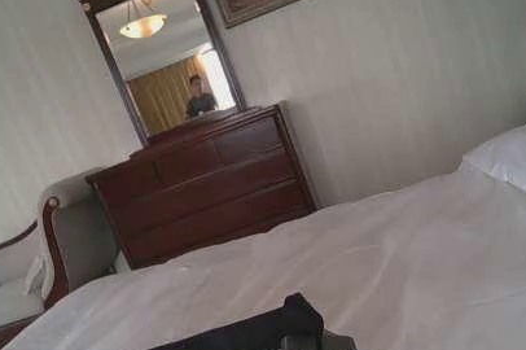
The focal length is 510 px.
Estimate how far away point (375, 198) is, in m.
1.295
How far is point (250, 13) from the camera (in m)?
3.016
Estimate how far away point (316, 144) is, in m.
3.224
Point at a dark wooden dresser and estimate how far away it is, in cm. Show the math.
Pixel: (214, 179)
Opposite edges: (107, 218), (294, 153)
Size in pixels = sqrt((294 - 107)^2 + (218 - 153)^2) = 198 px
Real size ≈ 114.3 cm
Depth = focal length * real size / size in pixels = 510 * 114.3 / 198 = 294.4 cm
